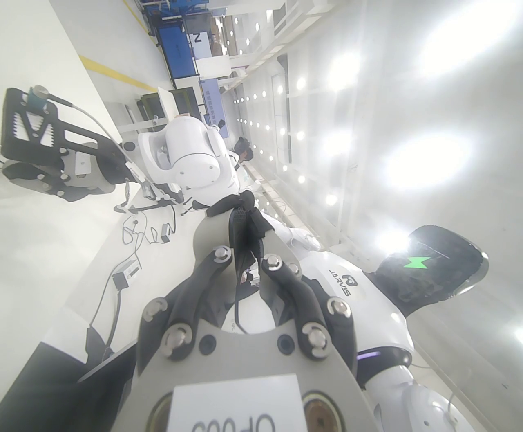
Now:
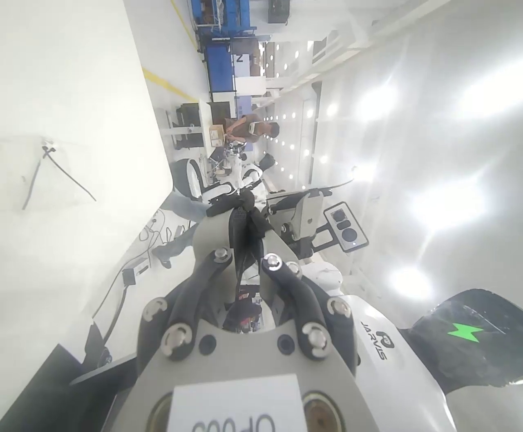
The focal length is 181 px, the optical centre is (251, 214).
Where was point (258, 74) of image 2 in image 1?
[220, 53]
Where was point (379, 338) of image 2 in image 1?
[344, 279]
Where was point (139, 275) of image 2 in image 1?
[130, 277]
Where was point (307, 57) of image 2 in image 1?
[268, 29]
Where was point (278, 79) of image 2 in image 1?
[242, 57]
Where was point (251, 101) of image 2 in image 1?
[217, 84]
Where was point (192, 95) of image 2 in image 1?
[151, 84]
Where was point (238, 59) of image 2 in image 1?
[196, 39]
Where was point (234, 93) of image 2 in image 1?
[198, 77]
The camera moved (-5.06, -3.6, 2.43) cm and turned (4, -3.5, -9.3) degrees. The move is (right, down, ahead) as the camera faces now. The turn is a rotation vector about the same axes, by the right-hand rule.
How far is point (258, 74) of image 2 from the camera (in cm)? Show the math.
Match in image 1: (220, 53)
Lens distortion: small
Without the rotation = (220, 53) rotated by (-4, 3.5, 9.3) degrees = (256, 73)
Shift in x = 256 - 258 = -2 px, too small to triangulate
Estimated depth ≈ 604.6 cm
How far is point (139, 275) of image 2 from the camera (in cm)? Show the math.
Match in image 1: (130, 277)
Lens distortion: small
Without the rotation = (130, 277) rotated by (-4, 3.5, 9.3) degrees = (134, 269)
Shift in y = 269 - 275 = -6 px, too small to triangulate
Estimated depth ≈ 151.7 cm
